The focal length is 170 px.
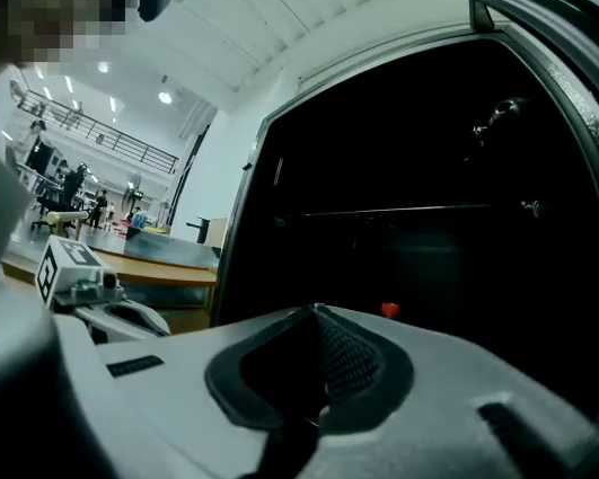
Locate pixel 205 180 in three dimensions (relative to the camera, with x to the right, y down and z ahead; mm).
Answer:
(-1083, -653, 1760)

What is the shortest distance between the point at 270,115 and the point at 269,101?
4.649ft

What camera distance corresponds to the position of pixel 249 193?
0.226 metres

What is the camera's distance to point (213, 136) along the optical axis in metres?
2.234

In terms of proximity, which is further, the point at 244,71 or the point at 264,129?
the point at 244,71

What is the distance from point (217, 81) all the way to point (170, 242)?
2465 mm

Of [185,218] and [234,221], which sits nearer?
[234,221]

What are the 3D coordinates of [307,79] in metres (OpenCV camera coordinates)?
(0.057, -1.663, 1.337)

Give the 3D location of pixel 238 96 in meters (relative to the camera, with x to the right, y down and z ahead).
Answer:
(-0.915, -2.028, 1.903)

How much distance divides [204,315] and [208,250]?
0.359m

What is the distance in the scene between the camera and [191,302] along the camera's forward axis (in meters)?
0.857

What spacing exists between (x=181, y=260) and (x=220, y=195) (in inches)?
27.78

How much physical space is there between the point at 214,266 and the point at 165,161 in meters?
7.519

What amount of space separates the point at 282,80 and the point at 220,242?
161.3cm

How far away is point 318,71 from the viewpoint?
1.229 metres

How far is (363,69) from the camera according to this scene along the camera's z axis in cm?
13.5

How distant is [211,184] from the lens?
1577mm

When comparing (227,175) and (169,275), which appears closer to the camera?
(169,275)

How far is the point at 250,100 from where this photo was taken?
1.610 metres

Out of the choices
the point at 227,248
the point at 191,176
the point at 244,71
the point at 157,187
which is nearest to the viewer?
the point at 227,248

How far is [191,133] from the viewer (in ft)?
18.538

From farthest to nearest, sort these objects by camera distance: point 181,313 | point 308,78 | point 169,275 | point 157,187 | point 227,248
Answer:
point 157,187, point 308,78, point 181,313, point 169,275, point 227,248

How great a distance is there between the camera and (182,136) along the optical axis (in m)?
5.794
